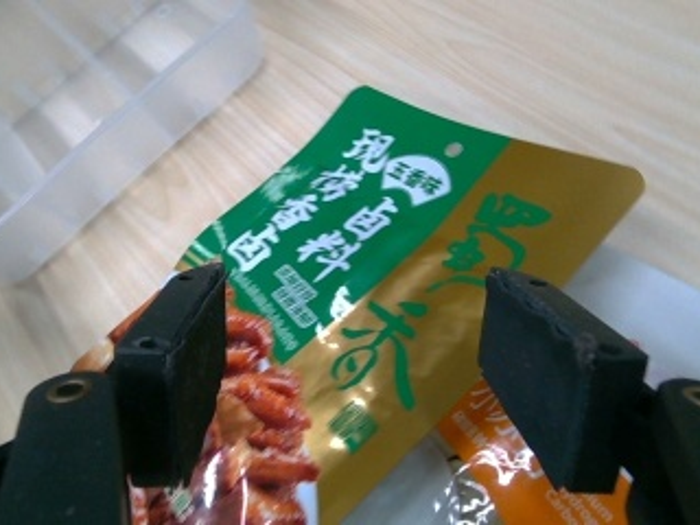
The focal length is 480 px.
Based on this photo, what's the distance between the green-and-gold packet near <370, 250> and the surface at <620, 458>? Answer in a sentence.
The vector from the green-and-gold packet near <370, 250> to the surface at <620, 458> has a length of 137 mm.

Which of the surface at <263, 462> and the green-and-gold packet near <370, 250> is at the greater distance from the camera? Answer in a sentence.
For the surface at <263, 462> versus the green-and-gold packet near <370, 250>, the deeper object is the green-and-gold packet near <370, 250>.

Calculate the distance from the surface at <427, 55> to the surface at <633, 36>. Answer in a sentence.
The distance from the surface at <427, 55> to the surface at <633, 36> is 101 mm.

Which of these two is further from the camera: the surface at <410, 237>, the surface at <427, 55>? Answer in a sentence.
From the camera's viewpoint, the farther of the surface at <410, 237> and the surface at <427, 55> is the surface at <427, 55>.

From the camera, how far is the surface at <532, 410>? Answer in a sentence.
The picture puts the surface at <532, 410> at a depth of 84 mm.

